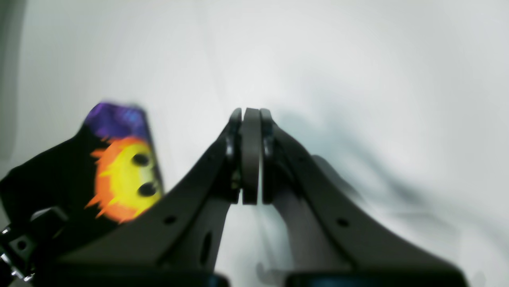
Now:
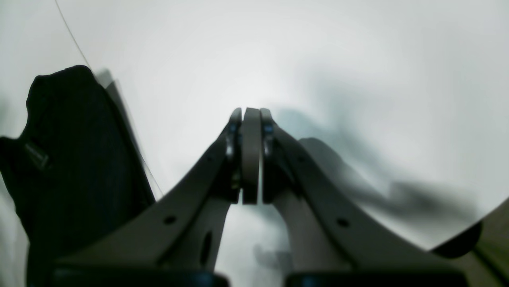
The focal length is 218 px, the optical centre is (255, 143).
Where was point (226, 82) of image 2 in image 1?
[356, 111]
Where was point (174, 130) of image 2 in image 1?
hidden
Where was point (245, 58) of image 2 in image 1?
[387, 92]
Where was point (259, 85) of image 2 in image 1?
[395, 126]
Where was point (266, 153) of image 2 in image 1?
on the gripper
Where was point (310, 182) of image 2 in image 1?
on the gripper
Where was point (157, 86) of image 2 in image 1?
[272, 92]
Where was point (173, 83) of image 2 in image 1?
[291, 94]
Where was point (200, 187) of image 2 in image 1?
on the gripper
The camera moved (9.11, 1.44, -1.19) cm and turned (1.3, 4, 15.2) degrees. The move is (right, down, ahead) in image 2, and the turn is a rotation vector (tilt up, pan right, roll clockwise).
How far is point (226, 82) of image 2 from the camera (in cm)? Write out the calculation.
In image 1: (356, 111)
Lens distortion: small
With the camera's turn undone = (356, 111) rotated by (-1.3, -4, -15.2) degrees = (327, 94)
Parallax in x = 327 - 226 = 101 px
Pixels from centre = 327 - 255 = 72 px
Depth = (focal length * move right - pixels from centre * move ahead) / parallax = (218 * 9.11 - 72 * (-1.19)) / 101 = (1985.98 - (-85.68)) / 101 = 2071.66 / 101 = 20.5 cm
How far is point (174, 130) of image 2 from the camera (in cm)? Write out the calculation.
In image 1: hidden, so can't triangulate
Estimated depth ~ 22.3 cm
